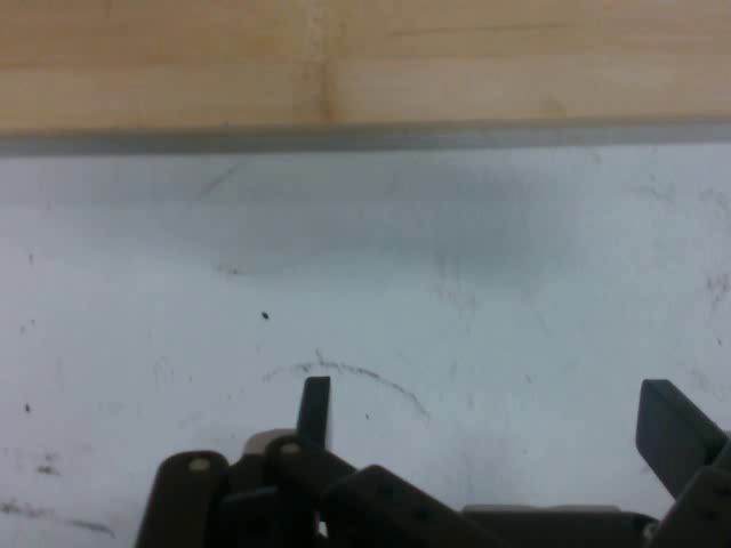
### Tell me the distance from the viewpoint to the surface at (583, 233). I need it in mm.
266mm from the camera.

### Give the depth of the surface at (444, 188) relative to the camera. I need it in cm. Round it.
Somewhere near 27cm.

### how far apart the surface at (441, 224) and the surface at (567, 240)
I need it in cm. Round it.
Just about 5cm.

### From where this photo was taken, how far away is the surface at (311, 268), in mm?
Around 265mm.

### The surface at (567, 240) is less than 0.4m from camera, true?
Yes

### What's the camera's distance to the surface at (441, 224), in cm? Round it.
Somewhere near 27cm.

